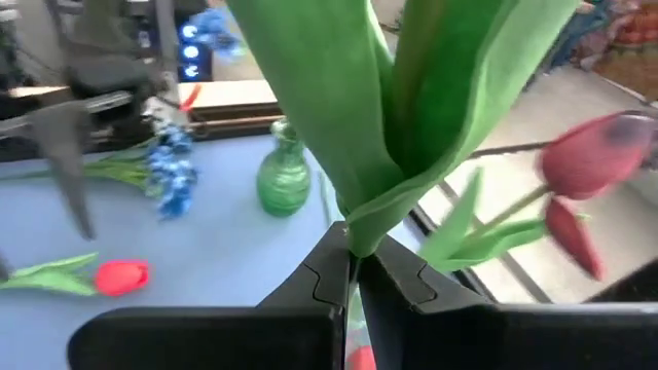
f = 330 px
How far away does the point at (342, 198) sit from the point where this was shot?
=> Approx. 8 cm.
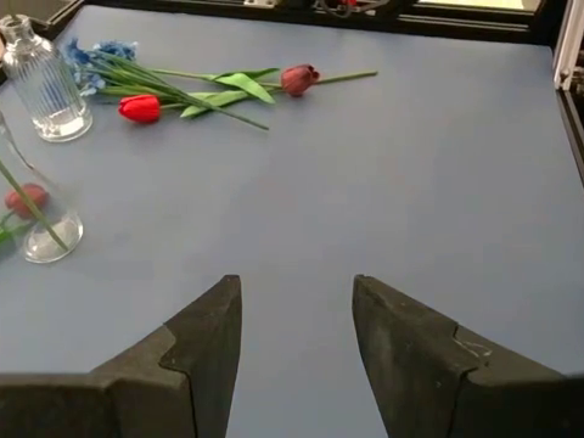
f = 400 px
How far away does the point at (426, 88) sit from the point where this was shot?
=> Approx. 52 cm.
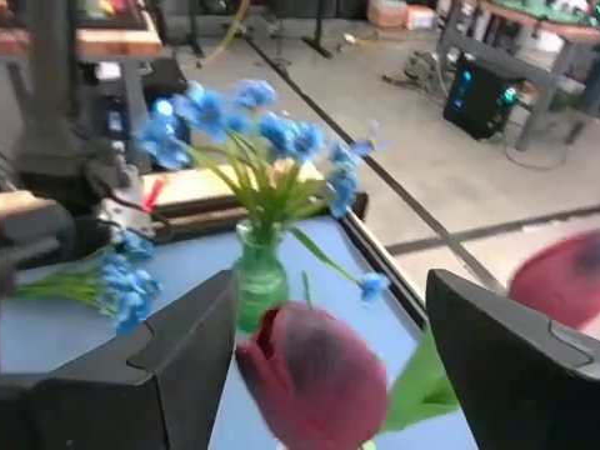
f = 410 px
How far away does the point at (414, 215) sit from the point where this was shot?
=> Approx. 223 cm.
